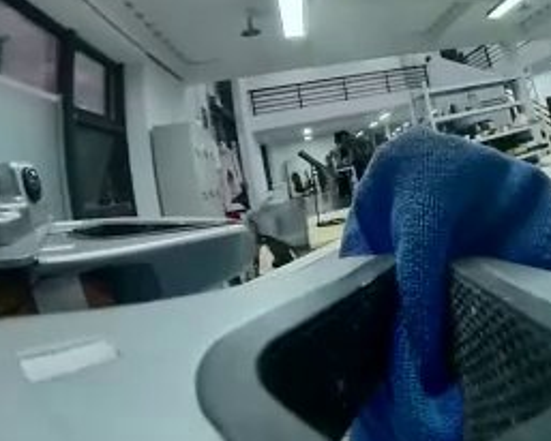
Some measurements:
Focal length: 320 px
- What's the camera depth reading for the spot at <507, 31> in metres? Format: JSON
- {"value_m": 2.86}
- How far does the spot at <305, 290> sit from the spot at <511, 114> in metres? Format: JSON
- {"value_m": 4.65}
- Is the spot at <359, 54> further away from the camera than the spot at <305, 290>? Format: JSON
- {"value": true}
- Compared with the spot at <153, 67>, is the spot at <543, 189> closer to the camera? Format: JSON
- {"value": true}
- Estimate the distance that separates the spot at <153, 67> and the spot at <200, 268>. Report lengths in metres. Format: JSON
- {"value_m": 3.96}
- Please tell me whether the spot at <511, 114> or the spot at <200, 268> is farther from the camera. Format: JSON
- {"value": "spot at <511, 114>"}
